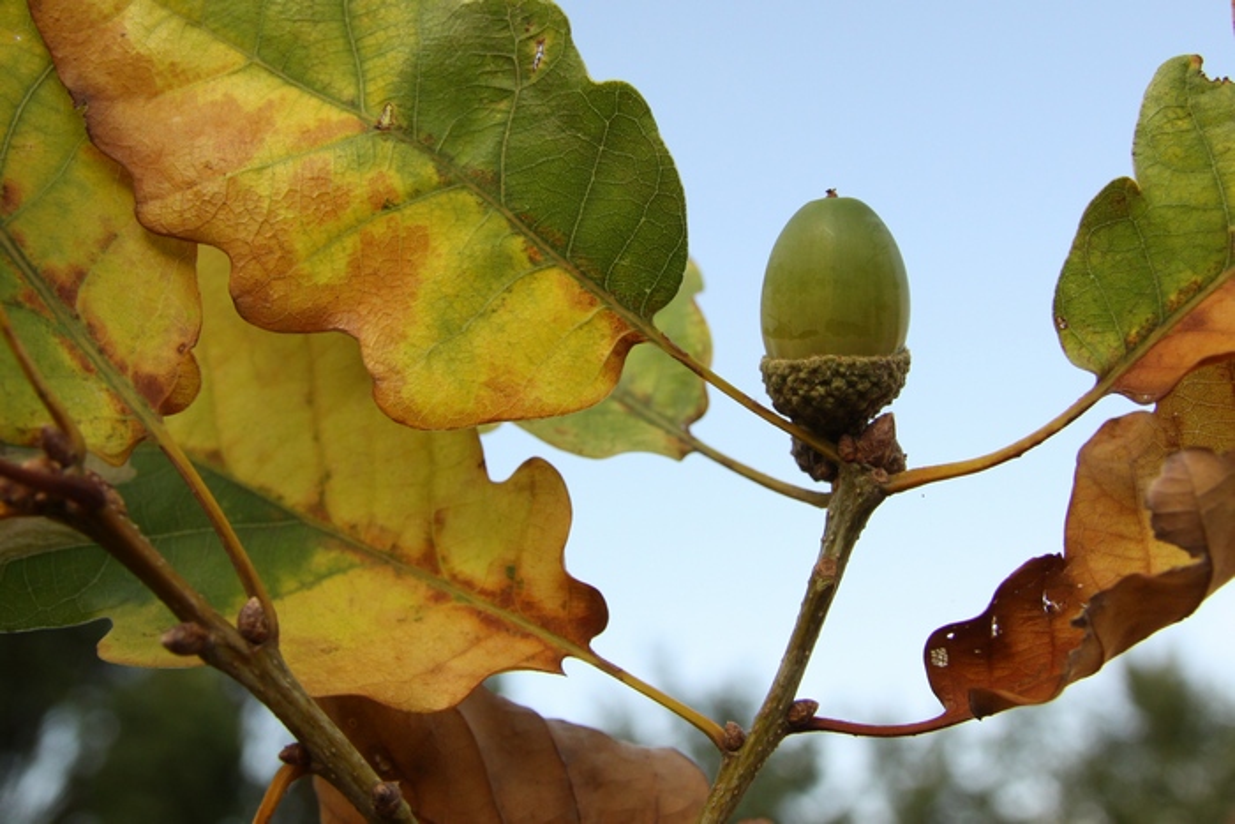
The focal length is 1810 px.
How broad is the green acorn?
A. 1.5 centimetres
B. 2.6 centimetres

A.

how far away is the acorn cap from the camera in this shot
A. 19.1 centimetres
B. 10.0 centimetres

A.

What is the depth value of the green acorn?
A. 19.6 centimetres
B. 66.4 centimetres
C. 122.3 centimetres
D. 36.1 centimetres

A.

